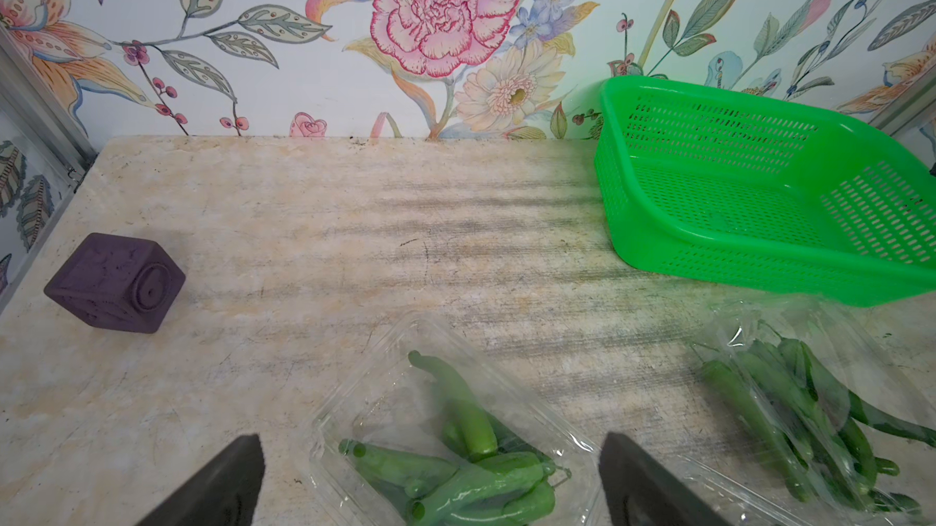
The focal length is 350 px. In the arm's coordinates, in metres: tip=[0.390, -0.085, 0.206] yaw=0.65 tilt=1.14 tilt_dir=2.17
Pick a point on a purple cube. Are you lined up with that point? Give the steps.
Purple cube: pixel (117, 283)
Spot straight below the gripper: (406, 507)
Error right in the image ≈ -0.227 m
Error up in the image ≈ 0.132 m
Image right, in the arm's axes = (cos(yaw), sin(yaw)) = (cos(0.65), sin(0.65)) = (0.796, 0.605)
Image up, in the arm's axes = (-sin(yaw), cos(yaw)) = (-0.605, 0.796)
Move = error right · image right + error up · image up = -0.227 · (0.796, 0.605) + 0.132 · (-0.605, 0.796) = (-0.261, -0.032) m
Target = tip + move = (0.390, -0.085) + (-0.261, -0.032) = (0.129, -0.117) m
Length of the move = √((-0.261)² + (-0.032)²) = 0.263 m
Lined up (within 0.02 m)? 0.263 ≥ 0.02, so no
